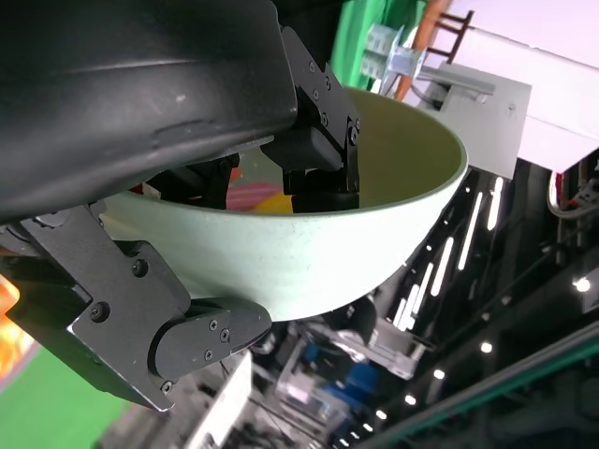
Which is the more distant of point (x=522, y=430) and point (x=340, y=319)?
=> From the camera's viewpoint, the farther of point (x=522, y=430) and point (x=340, y=319) is point (x=522, y=430).
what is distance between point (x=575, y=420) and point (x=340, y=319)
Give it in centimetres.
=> Going straight from point (x=575, y=420) to point (x=340, y=319) covers 195 cm.
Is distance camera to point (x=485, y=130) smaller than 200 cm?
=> yes
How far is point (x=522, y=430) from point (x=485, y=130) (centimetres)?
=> The actual distance between point (x=522, y=430) and point (x=485, y=130) is close to 307 cm.
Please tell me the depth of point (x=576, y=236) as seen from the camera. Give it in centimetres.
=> The camera's distance to point (x=576, y=236) comes out to 339 cm.
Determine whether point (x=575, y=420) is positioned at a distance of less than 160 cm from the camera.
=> no
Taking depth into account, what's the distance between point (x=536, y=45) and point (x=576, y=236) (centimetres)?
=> distance from point (x=536, y=45) to point (x=576, y=236) is roughly 261 cm
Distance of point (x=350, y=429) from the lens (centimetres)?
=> In this image, the depth of point (x=350, y=429) is roughly 481 cm.
